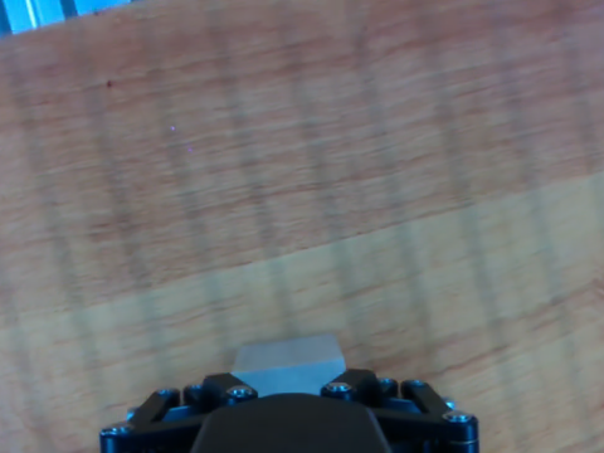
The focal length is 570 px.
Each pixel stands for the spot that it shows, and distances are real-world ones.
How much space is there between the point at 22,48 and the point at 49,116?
4.2 cm

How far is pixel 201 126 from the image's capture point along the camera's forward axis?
0.339 m

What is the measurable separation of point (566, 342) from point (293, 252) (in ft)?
0.576

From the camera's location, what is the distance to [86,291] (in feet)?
1.115

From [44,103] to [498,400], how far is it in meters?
0.326

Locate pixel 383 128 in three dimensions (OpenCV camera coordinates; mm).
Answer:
(49, -58, 342)

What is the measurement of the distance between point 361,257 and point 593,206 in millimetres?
143

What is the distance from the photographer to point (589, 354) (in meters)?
0.350

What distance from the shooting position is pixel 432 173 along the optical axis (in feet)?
1.129

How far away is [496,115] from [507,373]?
0.157 meters

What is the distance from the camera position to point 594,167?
347 mm

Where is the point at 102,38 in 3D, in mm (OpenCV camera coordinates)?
(-117, -110, 335)

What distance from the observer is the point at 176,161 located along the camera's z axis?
33.9 cm

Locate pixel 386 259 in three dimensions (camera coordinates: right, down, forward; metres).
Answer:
(0.052, 0.020, 0.345)

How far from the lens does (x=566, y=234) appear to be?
0.348 metres

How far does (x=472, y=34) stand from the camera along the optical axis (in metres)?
0.342

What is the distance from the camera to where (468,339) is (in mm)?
348

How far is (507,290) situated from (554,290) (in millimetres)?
28
